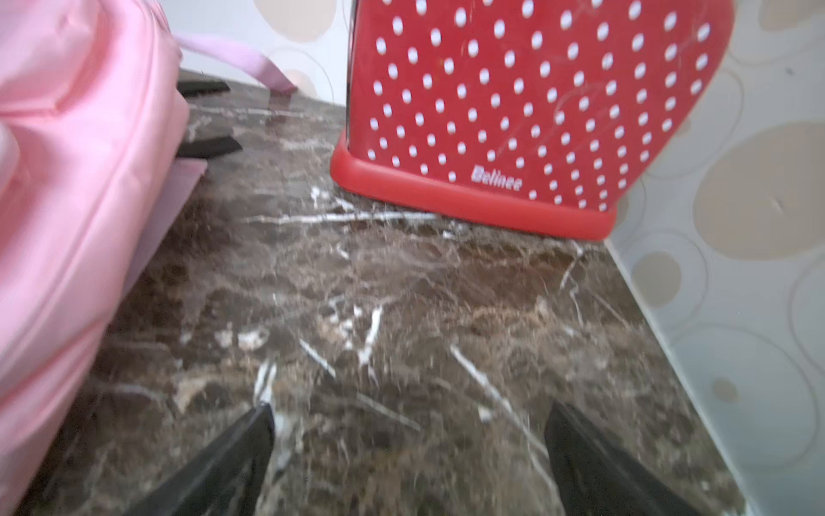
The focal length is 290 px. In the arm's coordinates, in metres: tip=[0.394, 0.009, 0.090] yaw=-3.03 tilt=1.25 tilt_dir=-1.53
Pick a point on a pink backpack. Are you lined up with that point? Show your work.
Pink backpack: pixel (96, 188)
Spot straight below the gripper: (381, 471)
Error right in the picture ≈ -0.151 m
Error up in the picture ≈ 0.084 m
Picture right, in the arm's axes = (cos(yaw), sin(yaw)) = (cos(-3.03), sin(-3.03)) = (-0.994, -0.111)
Picture up, in the arm's axes = (-sin(yaw), cos(yaw)) = (0.111, -0.994)
Move = error right × picture right + error up × picture up = -0.151 × (-0.994, -0.111) + 0.084 × (0.111, -0.994) = (0.159, -0.067) m
Goal = tip + move = (0.394, 0.009) + (0.159, -0.067) = (0.553, -0.058) m
Distance to move = √(0.159² + (-0.067)²) = 0.173 m
Lined up (within 0.02 m)? 0.173 ≥ 0.02, so no
